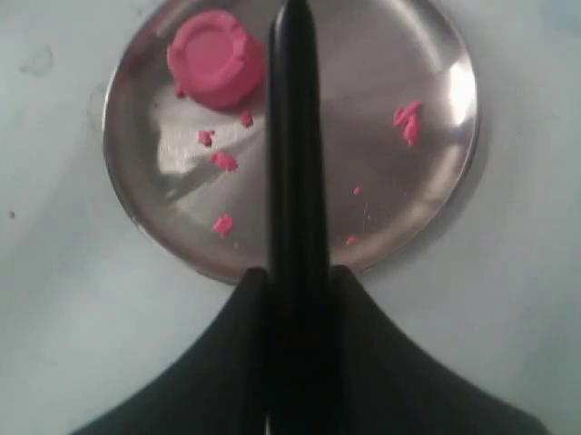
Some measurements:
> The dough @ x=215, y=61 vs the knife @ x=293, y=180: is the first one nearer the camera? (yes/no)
no
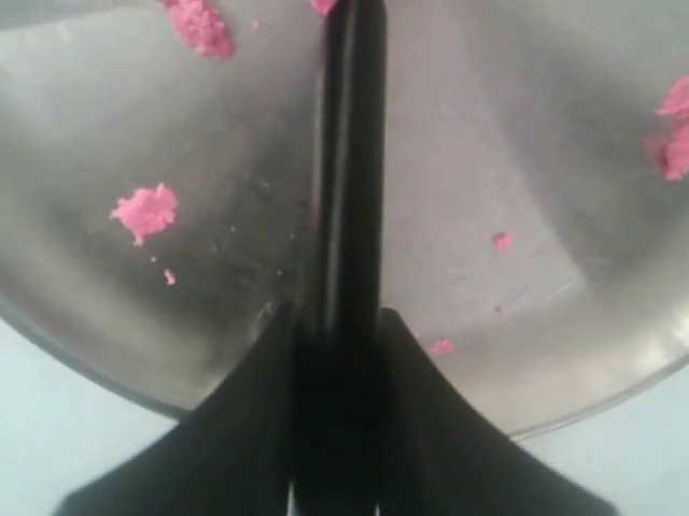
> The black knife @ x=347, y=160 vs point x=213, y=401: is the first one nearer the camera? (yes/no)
no
